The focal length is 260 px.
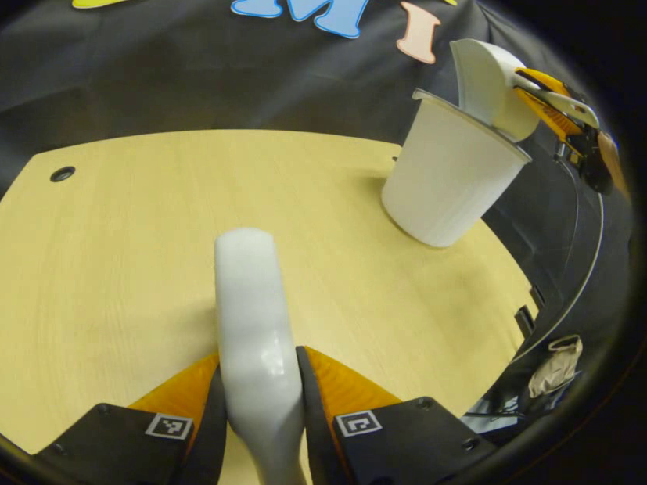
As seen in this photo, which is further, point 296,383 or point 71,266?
point 71,266

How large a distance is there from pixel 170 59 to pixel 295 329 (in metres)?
0.623

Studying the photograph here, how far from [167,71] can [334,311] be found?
62.1 centimetres

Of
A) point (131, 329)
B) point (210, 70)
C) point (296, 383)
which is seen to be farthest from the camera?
point (210, 70)

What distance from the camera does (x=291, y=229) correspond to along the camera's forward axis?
1.283ft

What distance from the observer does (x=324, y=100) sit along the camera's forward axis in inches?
24.01

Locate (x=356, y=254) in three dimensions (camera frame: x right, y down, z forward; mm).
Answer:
(54, 22, 404)

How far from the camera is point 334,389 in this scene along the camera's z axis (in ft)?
0.329

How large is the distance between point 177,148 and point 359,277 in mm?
487

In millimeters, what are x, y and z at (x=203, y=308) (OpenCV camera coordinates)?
(-133, 88, 249)

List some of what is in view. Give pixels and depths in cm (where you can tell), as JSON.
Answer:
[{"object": "white broom", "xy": [253, 307], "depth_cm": 12.4}, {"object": "wooden table", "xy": [97, 284], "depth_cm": 20.4}, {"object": "dustpan", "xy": [483, 87]}, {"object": "bin", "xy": [448, 173], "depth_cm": 38.3}, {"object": "black cloth wall", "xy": [199, 73], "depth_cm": 38.1}]

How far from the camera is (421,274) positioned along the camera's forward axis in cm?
43.6

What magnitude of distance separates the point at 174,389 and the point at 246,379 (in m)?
0.036

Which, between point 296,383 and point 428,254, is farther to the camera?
point 428,254

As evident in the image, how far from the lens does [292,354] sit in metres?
0.119

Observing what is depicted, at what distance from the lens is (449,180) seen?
0.390m

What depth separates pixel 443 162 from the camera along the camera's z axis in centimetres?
37.8

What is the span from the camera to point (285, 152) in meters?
0.572
